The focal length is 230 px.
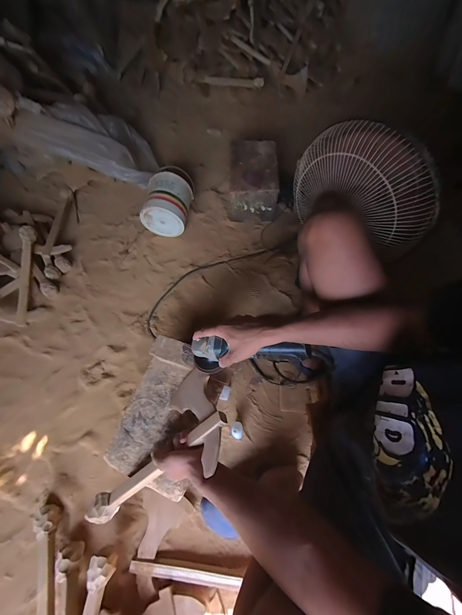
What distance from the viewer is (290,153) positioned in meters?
1.379

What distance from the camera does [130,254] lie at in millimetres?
969

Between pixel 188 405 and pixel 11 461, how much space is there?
1.924 feet

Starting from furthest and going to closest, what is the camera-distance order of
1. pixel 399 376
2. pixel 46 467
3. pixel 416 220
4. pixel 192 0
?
1. pixel 192 0
2. pixel 46 467
3. pixel 416 220
4. pixel 399 376

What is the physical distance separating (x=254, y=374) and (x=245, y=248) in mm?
527

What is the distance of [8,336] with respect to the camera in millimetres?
822

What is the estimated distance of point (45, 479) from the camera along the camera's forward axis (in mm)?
656

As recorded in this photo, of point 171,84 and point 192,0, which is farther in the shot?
point 171,84

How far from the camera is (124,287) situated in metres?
0.919

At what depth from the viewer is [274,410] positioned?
72.2 centimetres

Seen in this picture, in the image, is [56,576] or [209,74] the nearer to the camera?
[56,576]

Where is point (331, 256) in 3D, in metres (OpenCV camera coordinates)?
(0.178, -0.090, 0.412)

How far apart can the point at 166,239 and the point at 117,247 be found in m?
0.203

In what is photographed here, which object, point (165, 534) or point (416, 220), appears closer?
point (416, 220)

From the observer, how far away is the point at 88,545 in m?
0.594

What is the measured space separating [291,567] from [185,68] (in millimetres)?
1884

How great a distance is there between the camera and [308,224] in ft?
1.454

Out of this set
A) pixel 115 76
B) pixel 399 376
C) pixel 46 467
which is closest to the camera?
pixel 399 376

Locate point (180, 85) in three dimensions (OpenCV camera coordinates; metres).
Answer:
(-0.273, -1.196, 1.258)

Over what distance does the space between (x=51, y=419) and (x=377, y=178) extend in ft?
3.498

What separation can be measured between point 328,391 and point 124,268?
859mm

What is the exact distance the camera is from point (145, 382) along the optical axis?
0.619m

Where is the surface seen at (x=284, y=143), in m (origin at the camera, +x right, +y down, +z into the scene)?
(0.324, -0.984, 1.404)
